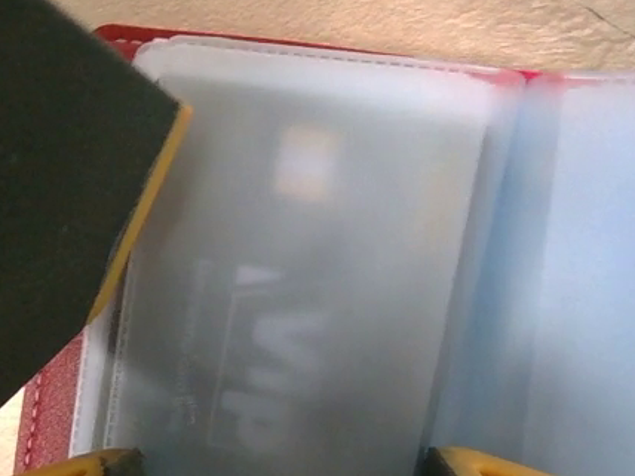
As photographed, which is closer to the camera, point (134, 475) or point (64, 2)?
point (134, 475)

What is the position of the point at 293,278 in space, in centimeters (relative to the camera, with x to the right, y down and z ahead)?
(-0.4, 0.7, 9.4)

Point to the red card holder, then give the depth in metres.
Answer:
(52, 411), 0.101 metres

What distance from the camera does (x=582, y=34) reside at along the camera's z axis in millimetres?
99

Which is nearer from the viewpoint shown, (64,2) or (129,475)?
(129,475)

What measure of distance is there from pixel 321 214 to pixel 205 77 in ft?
0.10

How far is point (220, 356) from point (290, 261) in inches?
0.77

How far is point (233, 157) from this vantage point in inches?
3.75

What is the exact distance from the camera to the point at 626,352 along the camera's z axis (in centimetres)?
9.1

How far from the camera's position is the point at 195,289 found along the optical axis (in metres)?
0.10

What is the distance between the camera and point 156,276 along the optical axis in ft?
0.32

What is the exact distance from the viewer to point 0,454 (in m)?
0.10

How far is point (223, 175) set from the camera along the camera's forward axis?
9.5cm

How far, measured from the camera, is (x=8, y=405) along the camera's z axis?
10.4 cm

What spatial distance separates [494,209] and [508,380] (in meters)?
0.03

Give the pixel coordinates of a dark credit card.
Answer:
(282, 343)

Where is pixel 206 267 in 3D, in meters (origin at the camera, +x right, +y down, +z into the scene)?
(-0.018, 0.005, 0.095)

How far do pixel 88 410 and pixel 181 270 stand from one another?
30 mm
